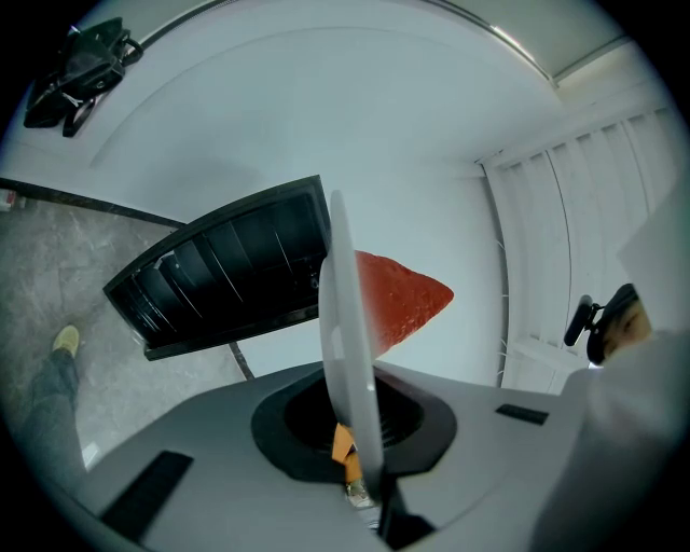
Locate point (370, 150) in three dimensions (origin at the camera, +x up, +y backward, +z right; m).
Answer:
(0.815, -0.905, 0.140)

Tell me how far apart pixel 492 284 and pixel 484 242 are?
1.606 ft

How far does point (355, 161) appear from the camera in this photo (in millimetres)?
994

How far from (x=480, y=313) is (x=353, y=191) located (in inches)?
71.07

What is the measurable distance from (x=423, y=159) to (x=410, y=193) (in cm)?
33.5

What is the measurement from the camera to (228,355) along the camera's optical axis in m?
1.078

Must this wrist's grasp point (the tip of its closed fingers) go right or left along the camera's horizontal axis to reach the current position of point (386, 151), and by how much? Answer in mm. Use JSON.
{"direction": "right", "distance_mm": 252}

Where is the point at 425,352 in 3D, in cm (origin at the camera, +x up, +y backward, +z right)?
(-73.7, -138.9, 73.1)

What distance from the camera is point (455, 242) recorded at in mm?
1362

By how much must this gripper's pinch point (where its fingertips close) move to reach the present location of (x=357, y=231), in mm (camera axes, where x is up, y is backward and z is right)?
(387, -1098, 58)

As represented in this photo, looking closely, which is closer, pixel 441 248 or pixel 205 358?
pixel 205 358

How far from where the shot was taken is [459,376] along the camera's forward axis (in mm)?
1528

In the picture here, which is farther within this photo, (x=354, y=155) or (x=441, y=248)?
(x=441, y=248)

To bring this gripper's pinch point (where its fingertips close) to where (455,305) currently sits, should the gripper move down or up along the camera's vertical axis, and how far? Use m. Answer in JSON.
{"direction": "down", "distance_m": 0.246}

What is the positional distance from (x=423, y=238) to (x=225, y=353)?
189.9 cm

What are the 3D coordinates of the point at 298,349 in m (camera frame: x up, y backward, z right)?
(-0.599, -1.204, -0.405)

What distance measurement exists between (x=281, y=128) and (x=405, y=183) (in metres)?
1.025

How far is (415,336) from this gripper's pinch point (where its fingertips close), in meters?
1.472

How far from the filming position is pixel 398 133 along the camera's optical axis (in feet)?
2.514

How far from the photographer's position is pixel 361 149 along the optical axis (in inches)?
34.39

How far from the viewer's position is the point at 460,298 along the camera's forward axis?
1.421 m

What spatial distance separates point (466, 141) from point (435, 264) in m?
1.072

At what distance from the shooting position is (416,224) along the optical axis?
4.202 ft

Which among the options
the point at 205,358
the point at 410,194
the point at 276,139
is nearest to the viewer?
the point at 276,139

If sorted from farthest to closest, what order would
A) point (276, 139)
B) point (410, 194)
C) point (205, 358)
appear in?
point (410, 194), point (205, 358), point (276, 139)

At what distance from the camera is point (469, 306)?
145.1cm
